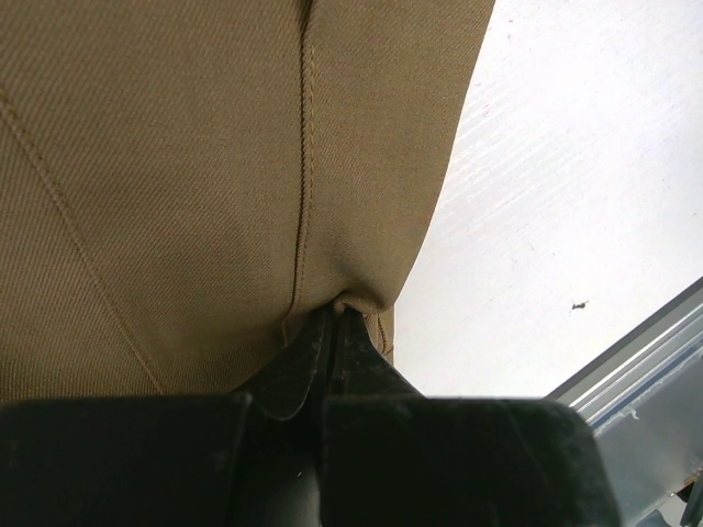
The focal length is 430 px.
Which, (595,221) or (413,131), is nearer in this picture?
(413,131)

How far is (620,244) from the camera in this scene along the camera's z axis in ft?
0.741

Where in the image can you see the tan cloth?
(199, 165)

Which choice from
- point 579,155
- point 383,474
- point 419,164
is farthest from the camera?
point 579,155

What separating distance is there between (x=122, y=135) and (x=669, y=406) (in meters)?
0.518

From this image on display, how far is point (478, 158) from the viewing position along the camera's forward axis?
15.4 cm

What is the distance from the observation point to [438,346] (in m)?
0.204

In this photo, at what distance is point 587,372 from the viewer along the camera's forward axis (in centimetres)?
30.2

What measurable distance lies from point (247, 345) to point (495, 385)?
0.529 feet

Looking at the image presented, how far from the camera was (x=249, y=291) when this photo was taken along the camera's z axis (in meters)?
0.133

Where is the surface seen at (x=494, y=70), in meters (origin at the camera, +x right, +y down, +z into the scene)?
(0.045, -0.064, 0.137)

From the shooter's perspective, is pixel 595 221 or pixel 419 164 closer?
pixel 419 164

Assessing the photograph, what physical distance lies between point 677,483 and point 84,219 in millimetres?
853

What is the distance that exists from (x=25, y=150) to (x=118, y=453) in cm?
9.2

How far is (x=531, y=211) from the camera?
18.1 centimetres

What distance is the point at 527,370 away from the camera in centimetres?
25.8

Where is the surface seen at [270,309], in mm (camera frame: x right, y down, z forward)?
(-27, 13, 140)

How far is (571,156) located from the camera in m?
0.174
